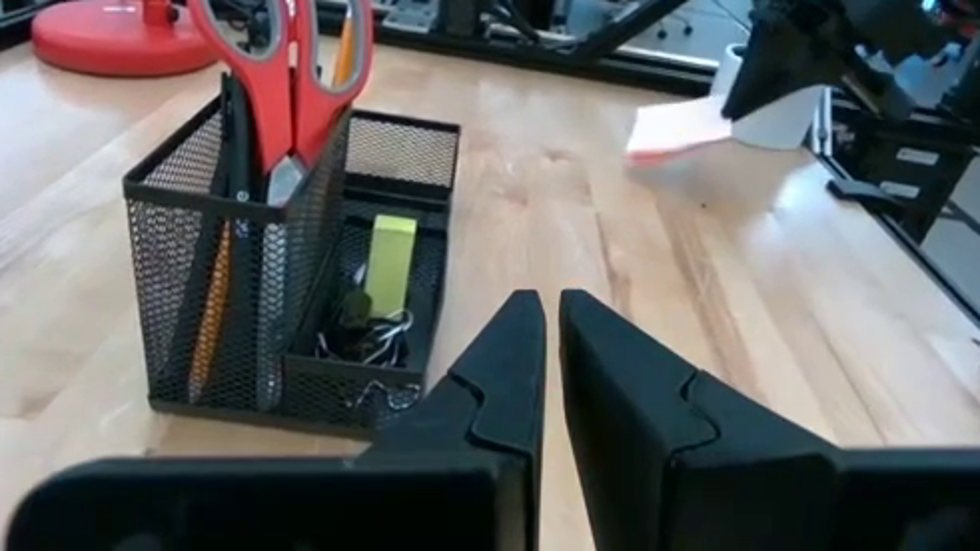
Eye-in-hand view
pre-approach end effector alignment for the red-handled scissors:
8 centimeters to the left / 0 centimeters up
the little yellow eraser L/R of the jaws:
left
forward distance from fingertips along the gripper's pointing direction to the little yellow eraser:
19 centimeters
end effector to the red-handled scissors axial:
16 centimeters
